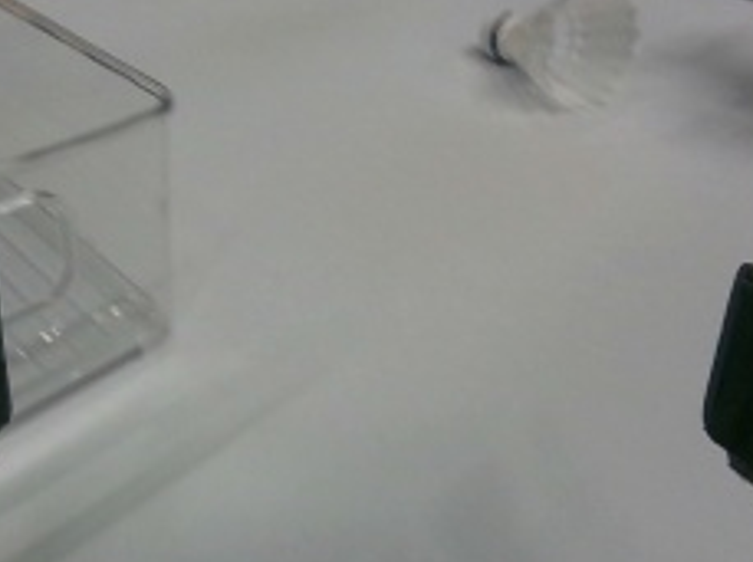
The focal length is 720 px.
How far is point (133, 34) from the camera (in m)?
0.383
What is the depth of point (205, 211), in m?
0.268
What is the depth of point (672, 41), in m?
0.458
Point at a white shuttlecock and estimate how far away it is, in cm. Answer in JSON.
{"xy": [567, 44], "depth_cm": 36.5}
